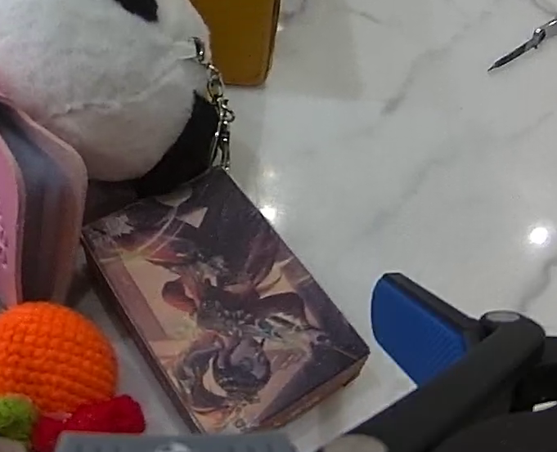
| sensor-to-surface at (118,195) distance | 21.1 cm |
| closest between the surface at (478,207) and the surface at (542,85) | the surface at (478,207) |
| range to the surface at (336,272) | 22.8 cm |
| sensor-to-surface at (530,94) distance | 30.0 cm |
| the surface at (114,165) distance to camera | 18.8 cm |
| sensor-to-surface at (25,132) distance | 16.3 cm |
